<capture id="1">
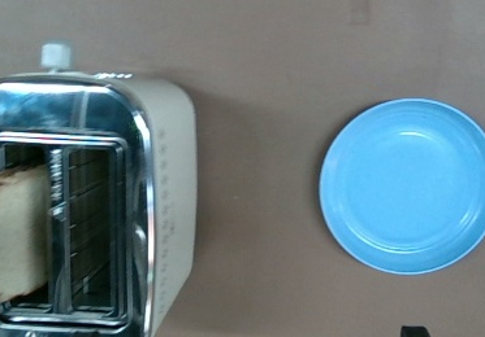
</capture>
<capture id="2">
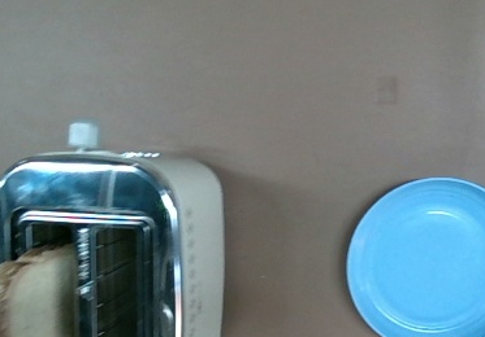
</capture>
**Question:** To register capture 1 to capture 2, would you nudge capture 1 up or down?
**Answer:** down

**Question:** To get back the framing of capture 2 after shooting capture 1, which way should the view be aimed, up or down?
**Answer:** up

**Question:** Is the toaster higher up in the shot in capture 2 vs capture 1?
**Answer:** no

